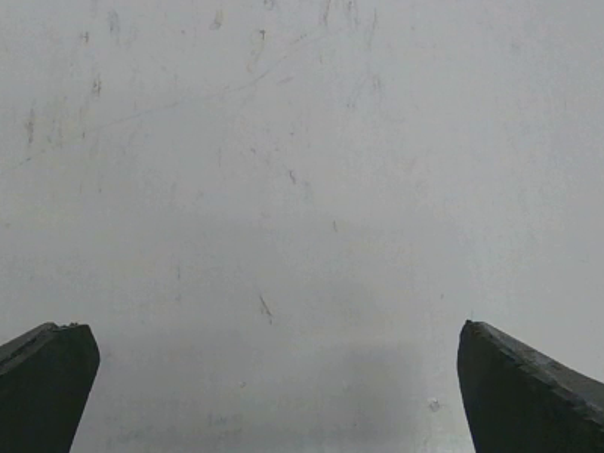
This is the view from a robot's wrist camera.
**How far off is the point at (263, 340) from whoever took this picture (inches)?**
It's 7.7in away.

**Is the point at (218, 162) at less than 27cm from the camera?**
Yes.

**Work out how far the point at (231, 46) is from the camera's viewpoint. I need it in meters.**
Roughly 0.231m from the viewpoint.

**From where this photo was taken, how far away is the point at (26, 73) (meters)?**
The point at (26, 73) sits about 0.225m away.

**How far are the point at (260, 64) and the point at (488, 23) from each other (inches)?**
Approximately 3.2in.

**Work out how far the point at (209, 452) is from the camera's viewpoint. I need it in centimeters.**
I'd say 18.5cm.

